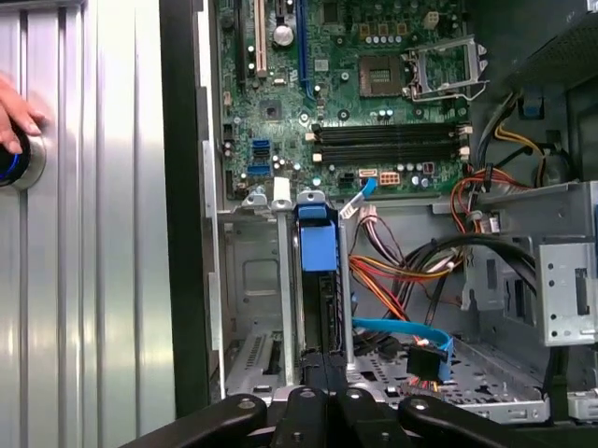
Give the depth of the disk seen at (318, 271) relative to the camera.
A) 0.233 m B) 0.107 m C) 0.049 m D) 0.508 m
A

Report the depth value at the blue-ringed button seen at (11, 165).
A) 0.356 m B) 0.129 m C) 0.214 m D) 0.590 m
A

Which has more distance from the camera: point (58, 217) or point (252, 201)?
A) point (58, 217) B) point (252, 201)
A

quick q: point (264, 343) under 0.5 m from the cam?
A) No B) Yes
B

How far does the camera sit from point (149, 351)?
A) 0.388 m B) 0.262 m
A

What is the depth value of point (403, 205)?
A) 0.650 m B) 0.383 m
B

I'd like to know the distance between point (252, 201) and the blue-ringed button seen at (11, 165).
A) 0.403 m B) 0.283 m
B

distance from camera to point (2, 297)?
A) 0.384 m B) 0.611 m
A

